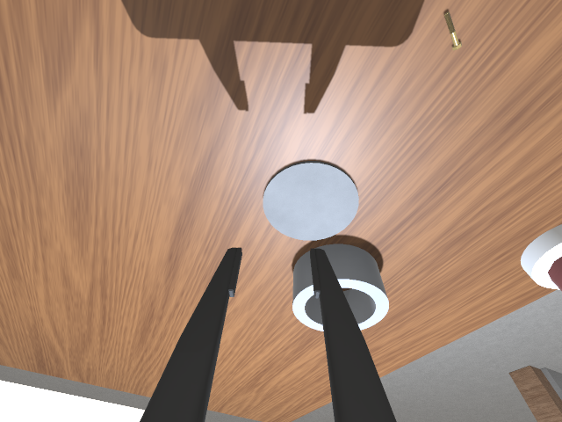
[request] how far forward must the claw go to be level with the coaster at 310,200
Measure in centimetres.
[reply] 10.3 centimetres.
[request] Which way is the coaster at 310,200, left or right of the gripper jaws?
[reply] Right.
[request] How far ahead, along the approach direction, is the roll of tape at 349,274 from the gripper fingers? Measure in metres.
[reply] 0.064 metres.
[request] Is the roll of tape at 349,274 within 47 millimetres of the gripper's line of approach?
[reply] No.
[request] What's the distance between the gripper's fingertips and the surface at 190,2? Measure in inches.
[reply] 6.6 inches.
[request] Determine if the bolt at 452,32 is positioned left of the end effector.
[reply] No.
